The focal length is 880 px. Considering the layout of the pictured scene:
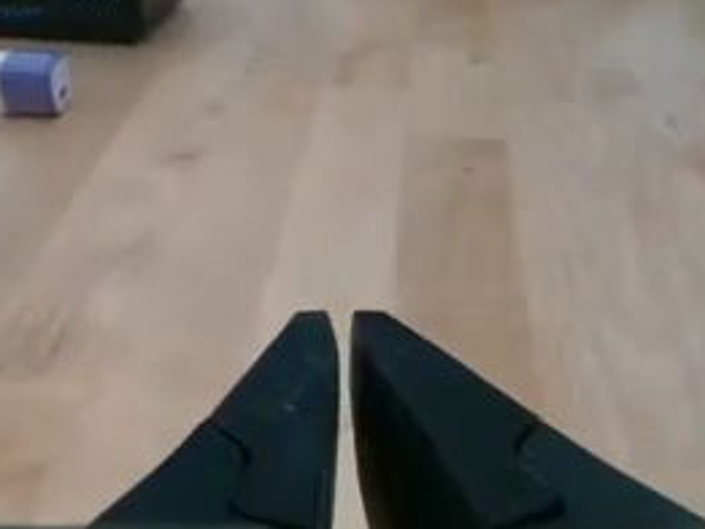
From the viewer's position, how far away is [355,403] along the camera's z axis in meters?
0.102

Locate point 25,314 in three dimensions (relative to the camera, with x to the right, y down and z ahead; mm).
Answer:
(-117, 18, 304)

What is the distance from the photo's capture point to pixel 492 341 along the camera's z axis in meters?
0.301

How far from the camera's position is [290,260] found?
33.5 centimetres

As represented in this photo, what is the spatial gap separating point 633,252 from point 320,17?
0.918 ft

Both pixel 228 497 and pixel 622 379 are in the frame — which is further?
pixel 622 379

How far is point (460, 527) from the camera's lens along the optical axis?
69 mm

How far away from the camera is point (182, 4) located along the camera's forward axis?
0.563 m

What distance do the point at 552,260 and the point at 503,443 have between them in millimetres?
272

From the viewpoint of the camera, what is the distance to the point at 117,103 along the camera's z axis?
1.447 ft

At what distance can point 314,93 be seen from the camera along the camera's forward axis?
1.492ft

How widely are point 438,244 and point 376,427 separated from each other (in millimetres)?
256

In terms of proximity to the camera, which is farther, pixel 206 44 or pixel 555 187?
pixel 206 44

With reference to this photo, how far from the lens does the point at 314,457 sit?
0.230 feet

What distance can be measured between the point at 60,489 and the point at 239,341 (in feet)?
0.257

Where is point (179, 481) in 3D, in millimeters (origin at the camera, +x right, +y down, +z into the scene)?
(-13, 16, 65)

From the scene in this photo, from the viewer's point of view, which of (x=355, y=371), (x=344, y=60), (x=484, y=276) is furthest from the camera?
(x=344, y=60)

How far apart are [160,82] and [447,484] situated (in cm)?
42.4

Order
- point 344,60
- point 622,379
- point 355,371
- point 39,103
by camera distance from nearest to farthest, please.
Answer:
point 355,371
point 622,379
point 39,103
point 344,60

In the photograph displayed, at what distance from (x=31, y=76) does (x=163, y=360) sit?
0.201 meters

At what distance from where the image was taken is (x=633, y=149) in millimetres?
409

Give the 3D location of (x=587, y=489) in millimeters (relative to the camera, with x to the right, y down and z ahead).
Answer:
(17, 16, 67)

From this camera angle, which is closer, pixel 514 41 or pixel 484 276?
pixel 484 276
